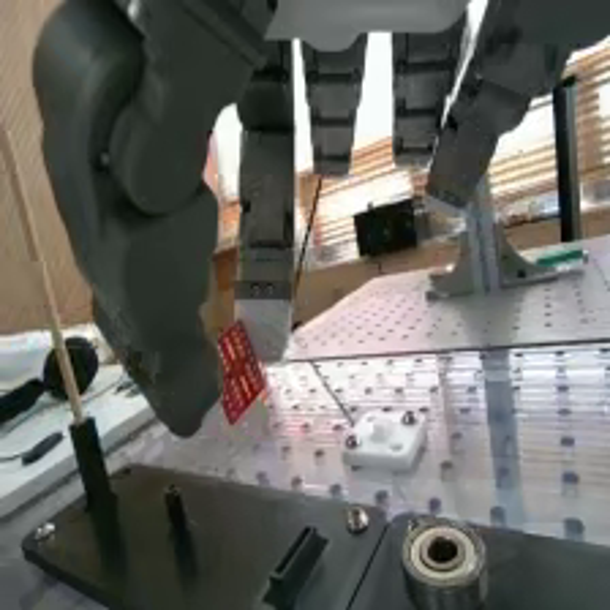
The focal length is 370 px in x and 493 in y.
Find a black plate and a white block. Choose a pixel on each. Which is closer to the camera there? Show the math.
Black plate: pixel (235, 535), depth ~ 16.9 cm
White block: pixel (382, 442), depth ~ 20.3 cm
Comparison: 16.9 < 20.3
Closer to the camera: black plate
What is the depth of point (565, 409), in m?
0.20
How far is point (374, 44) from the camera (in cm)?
252.8
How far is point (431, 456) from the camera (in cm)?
19.4
